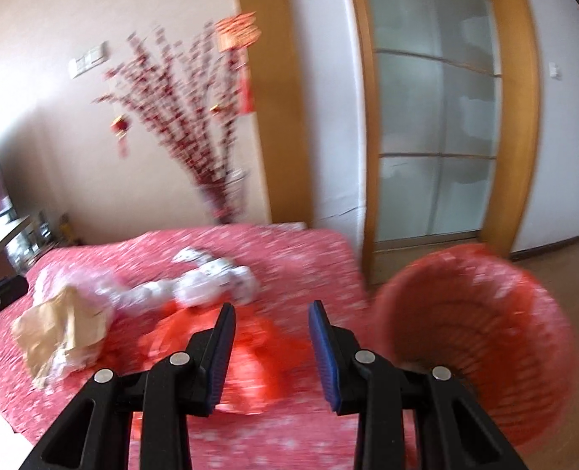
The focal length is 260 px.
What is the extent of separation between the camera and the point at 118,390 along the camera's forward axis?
57 mm

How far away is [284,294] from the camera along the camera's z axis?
0.298 meters

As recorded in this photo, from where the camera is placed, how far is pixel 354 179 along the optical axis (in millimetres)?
934

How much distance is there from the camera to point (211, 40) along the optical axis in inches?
25.28

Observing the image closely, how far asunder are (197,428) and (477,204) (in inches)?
70.07

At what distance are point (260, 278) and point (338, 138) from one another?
688 mm

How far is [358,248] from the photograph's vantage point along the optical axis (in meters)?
1.089

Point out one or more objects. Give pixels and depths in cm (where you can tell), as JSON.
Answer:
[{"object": "red-lined bin", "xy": [480, 341], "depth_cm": 31.9}, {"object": "paper bag", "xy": [54, 332]}, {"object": "red plastic bag", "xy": [176, 328], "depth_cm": 20.9}, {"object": "white wrapper", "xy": [210, 282], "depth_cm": 25.4}]

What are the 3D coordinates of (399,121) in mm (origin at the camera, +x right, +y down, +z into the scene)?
(540, -550, 1100)

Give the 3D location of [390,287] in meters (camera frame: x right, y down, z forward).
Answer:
(0.116, 0.059, 0.276)

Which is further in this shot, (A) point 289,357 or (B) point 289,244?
(B) point 289,244

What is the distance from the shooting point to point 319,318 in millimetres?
102

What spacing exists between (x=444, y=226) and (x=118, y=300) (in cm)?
166.8

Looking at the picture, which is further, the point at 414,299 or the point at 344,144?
the point at 344,144

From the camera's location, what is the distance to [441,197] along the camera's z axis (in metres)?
1.317

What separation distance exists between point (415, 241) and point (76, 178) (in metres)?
1.841

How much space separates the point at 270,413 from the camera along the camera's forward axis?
0.593ft

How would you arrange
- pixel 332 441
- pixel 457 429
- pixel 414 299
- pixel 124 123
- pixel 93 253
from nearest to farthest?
pixel 457 429
pixel 332 441
pixel 414 299
pixel 124 123
pixel 93 253
